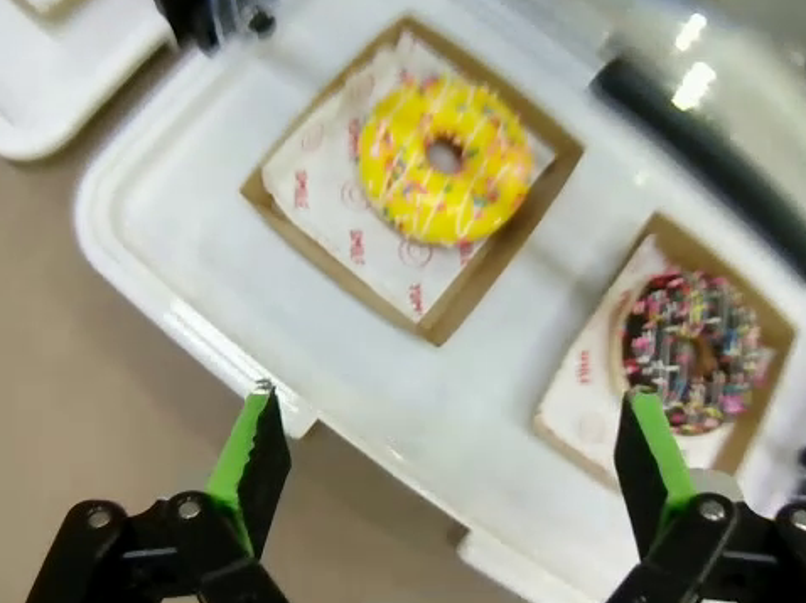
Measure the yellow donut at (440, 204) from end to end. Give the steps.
Real span ~ 9.2 cm
Edge pixels: (360, 160), (531, 160)
Span in the image = 531 - 360 = 171 px
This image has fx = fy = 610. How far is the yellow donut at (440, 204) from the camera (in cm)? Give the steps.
Depth = focal length * real span / span in the image = 610 * 9.2 / 171 = 32.8 cm
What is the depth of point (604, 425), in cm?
32.5
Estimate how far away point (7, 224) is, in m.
0.307
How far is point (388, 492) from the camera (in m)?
0.308
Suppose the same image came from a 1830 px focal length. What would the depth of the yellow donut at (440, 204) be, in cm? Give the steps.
Depth = focal length * real span / span in the image = 1830 * 9.2 / 171 = 98.5 cm
